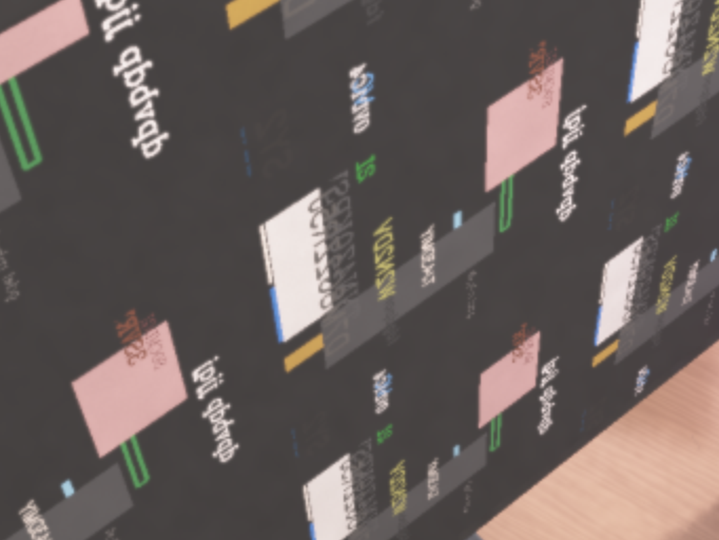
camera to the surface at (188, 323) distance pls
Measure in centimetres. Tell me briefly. The surface at (188, 323) is at a depth of 34.3 cm.
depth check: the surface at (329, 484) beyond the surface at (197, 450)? Yep
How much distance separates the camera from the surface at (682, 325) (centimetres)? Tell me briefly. The distance between the lens and the surface at (682, 325) is 57.5 cm.
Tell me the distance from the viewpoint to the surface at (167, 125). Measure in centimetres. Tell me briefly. The surface at (167, 125) appears at a camera distance of 29.1 cm.
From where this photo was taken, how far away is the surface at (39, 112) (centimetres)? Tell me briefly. The surface at (39, 112) sits 26.4 cm from the camera.
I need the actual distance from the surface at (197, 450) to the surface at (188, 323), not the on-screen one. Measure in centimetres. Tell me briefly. Taking depth into account, the surface at (197, 450) and the surface at (188, 323) are 5.5 cm apart.
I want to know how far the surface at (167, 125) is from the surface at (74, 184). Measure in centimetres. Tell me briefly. The surface at (167, 125) and the surface at (74, 184) are 2.3 cm apart.
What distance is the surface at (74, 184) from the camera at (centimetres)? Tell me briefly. The surface at (74, 184) is at a depth of 28.4 cm.
